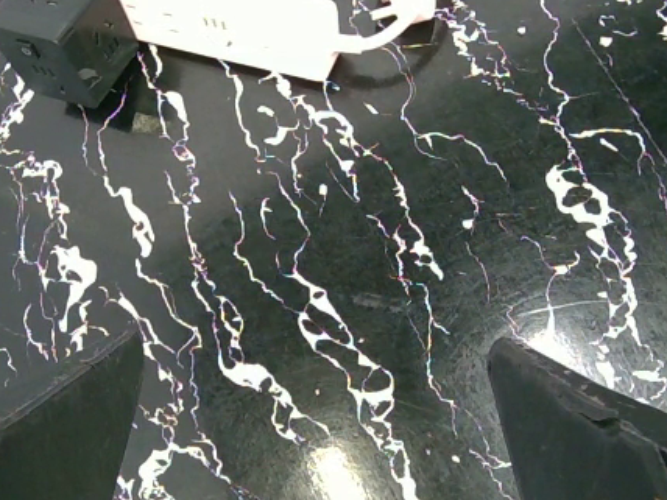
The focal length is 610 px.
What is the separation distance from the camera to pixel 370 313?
1.170 ft

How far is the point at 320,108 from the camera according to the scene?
0.392m

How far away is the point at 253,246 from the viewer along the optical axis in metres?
0.380

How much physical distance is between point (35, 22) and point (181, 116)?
101mm

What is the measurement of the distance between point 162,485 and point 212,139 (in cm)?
22.0

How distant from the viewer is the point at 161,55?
42.6 centimetres

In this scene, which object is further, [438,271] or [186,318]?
[186,318]

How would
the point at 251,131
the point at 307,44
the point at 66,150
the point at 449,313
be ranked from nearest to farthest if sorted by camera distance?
the point at 449,313
the point at 307,44
the point at 251,131
the point at 66,150

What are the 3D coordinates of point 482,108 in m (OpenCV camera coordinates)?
(0.090, -0.085, 0.371)

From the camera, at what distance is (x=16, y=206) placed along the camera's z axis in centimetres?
42.2

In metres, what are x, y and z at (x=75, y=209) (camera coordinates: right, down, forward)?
(-0.176, -0.028, 0.412)

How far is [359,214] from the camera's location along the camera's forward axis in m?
0.371

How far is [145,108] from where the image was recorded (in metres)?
0.419

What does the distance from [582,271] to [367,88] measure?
17.1 centimetres

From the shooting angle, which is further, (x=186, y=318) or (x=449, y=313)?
(x=186, y=318)

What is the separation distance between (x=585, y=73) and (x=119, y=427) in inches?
13.19

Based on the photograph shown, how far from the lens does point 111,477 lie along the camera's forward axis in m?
0.129

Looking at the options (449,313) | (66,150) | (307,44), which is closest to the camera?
(449,313)

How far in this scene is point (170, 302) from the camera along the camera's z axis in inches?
15.07

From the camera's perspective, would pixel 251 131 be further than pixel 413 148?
Yes

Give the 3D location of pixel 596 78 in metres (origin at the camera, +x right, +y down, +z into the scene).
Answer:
(0.154, -0.101, 0.361)

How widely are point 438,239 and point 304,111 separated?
0.121 metres

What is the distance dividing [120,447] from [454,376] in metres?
0.237
